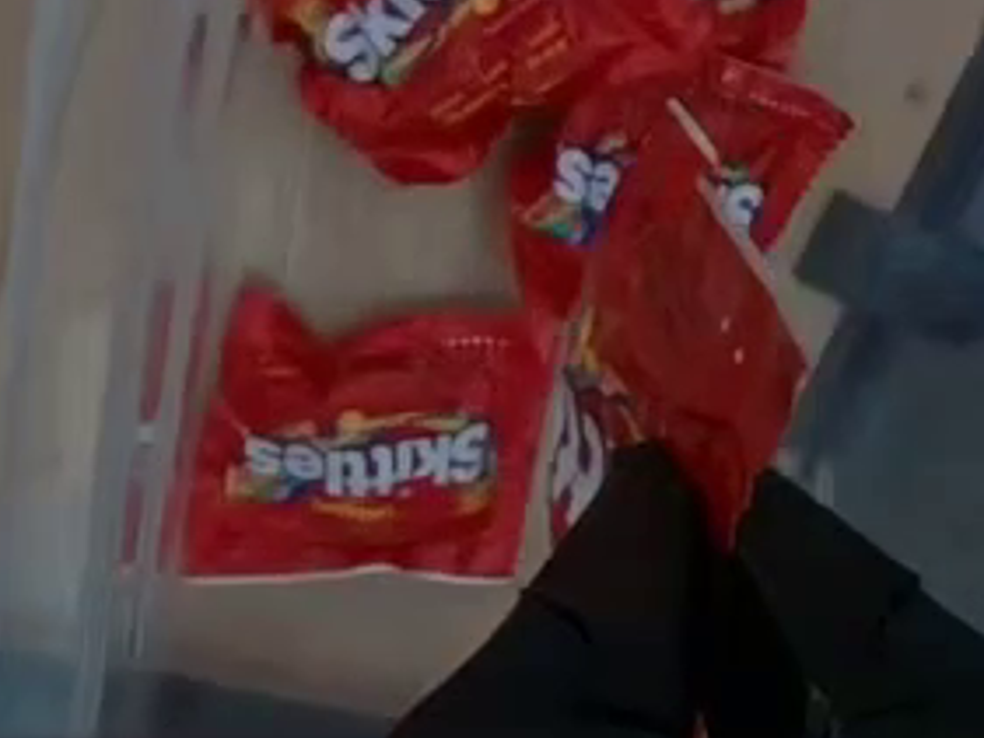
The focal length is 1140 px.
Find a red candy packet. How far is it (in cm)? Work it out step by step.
Pixel: (369, 431)
Edge pixels: (346, 570), (372, 327)
Apparent size = sqrt((372 - 346)^2 + (570 - 327)^2) = 244 px
Physical size ≈ 6.0 cm
Depth = focal length * physical size / apparent size = 1140 * 6.0 / 244 = 28.0 cm
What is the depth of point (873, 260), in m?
0.303
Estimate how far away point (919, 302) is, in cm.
31.1
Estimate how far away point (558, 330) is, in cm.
26.4
